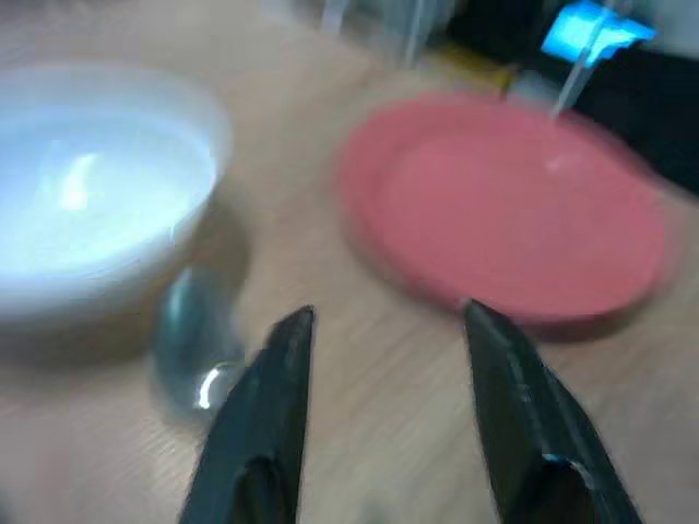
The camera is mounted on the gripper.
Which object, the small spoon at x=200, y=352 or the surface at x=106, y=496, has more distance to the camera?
the small spoon at x=200, y=352

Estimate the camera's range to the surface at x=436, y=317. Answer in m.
approximately 0.223m

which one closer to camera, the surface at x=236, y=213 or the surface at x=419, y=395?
the surface at x=419, y=395

